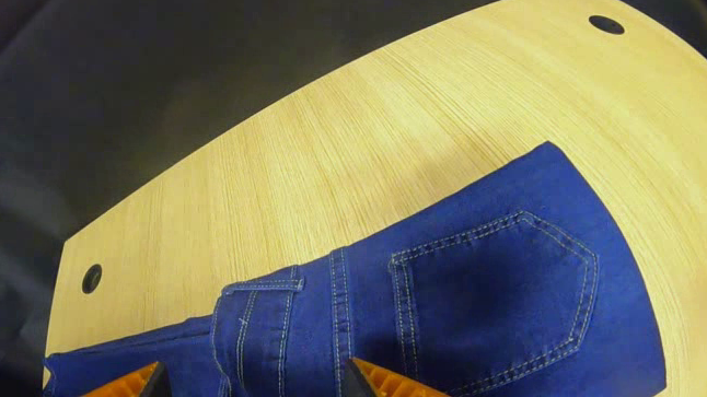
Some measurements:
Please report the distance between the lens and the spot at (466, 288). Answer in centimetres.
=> Depth: 18.7 cm.
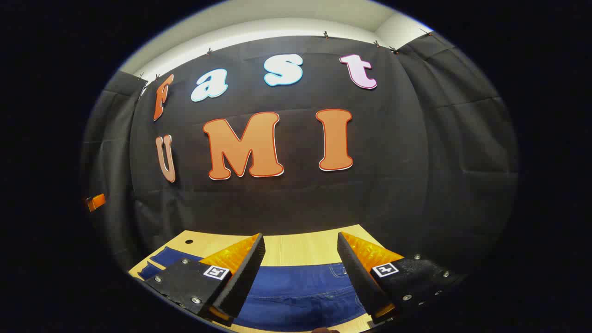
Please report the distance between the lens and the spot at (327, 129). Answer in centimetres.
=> Depth: 62.1 cm.
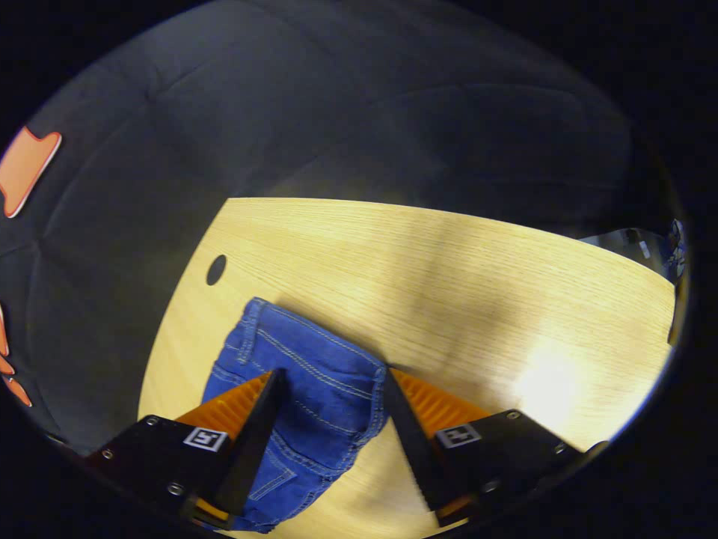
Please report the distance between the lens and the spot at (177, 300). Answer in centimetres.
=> Depth: 35.2 cm.
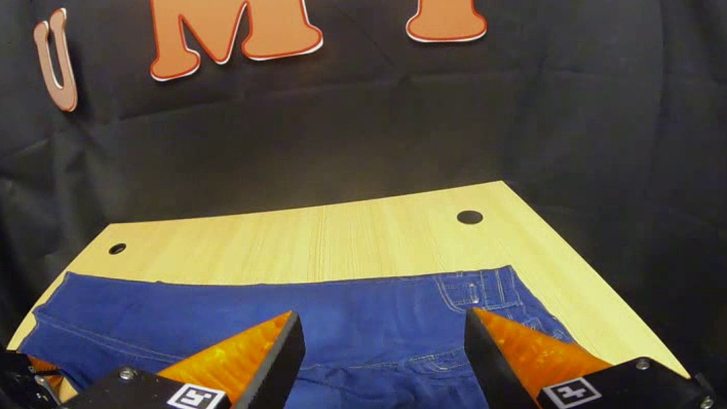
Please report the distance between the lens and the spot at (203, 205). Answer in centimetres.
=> Depth: 76.0 cm.
